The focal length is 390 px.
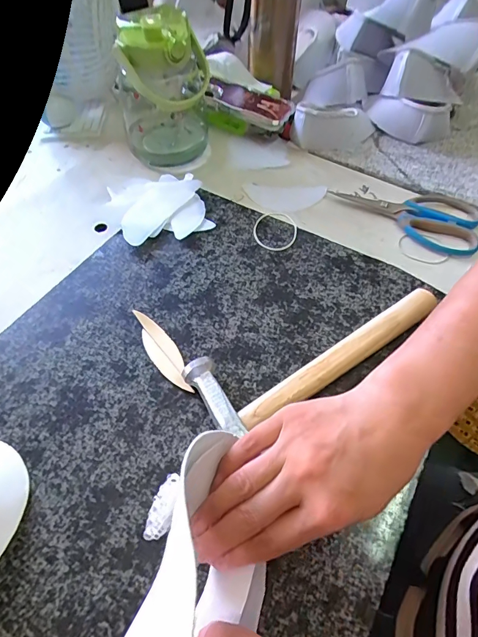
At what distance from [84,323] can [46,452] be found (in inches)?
4.86

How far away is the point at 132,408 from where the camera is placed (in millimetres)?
338

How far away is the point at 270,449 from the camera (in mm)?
245

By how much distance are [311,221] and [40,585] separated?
1.467 ft

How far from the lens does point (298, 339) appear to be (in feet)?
1.240

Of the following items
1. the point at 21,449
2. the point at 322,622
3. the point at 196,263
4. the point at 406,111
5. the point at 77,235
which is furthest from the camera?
the point at 406,111

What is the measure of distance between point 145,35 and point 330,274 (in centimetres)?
35.3

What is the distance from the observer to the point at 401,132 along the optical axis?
0.585m

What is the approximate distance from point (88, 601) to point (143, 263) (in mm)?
301

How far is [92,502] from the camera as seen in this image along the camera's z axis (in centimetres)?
29.5

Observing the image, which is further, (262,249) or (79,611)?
(262,249)

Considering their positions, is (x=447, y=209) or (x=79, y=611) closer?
(x=79, y=611)

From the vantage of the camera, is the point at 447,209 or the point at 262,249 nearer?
the point at 262,249

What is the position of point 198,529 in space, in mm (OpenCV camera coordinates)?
(-26, 134, 252)

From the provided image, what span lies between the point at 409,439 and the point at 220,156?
1.590 feet

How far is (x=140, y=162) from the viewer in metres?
0.557

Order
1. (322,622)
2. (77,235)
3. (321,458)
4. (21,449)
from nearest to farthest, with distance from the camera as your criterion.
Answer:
(321,458) → (322,622) → (21,449) → (77,235)

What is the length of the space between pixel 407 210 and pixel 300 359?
26.8cm

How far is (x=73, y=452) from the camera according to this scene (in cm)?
31.6

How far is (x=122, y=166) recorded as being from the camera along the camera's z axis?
22.13 inches

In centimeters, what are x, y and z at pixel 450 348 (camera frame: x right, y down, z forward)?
(13.7, 1.9, 25.6)

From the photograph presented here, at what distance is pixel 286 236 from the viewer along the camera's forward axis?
0.460 metres

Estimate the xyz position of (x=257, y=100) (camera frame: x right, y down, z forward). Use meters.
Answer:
(0.029, -0.335, 0.600)
